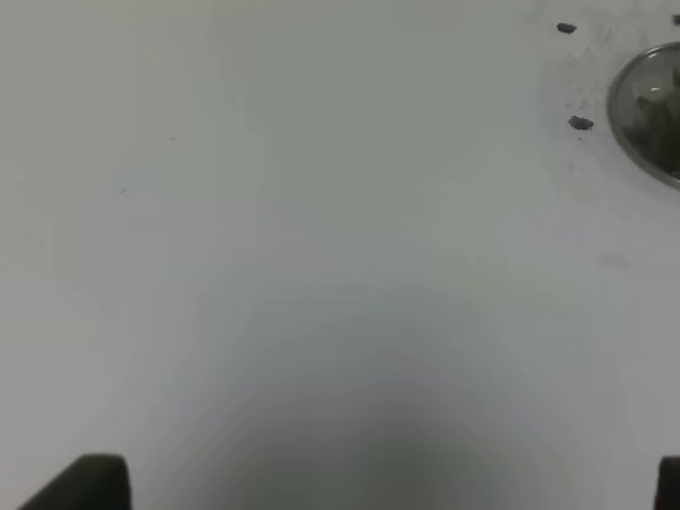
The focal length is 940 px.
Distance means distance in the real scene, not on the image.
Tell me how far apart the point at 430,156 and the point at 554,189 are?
0.056 meters

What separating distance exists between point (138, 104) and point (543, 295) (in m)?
0.197

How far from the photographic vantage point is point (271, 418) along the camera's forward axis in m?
0.350

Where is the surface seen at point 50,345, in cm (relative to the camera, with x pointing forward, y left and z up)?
(36.0, 10.9, -3.4)

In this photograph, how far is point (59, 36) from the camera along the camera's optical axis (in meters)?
0.442

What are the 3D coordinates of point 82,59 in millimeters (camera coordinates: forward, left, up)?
(435, 118, 90)

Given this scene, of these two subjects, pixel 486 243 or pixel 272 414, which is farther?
pixel 486 243

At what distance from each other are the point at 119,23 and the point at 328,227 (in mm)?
149

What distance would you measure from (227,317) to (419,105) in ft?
0.451

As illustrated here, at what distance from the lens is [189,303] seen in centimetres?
37.2

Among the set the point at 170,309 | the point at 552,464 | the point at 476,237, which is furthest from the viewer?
the point at 476,237

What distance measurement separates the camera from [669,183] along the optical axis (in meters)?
0.414

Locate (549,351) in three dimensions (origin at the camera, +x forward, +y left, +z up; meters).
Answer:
(0.369, -0.082, -0.038)

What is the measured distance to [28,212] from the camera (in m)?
0.391

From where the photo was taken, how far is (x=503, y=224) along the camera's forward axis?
15.70 inches

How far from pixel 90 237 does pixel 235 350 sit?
3.11 inches

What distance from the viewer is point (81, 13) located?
0.450 m

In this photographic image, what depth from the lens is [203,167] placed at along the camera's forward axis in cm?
40.7

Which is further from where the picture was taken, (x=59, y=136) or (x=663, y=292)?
(x=59, y=136)

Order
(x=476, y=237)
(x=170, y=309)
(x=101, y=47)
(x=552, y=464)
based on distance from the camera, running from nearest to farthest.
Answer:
(x=552, y=464), (x=170, y=309), (x=476, y=237), (x=101, y=47)

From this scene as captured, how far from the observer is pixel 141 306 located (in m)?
0.371

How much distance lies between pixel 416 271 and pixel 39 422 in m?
0.155
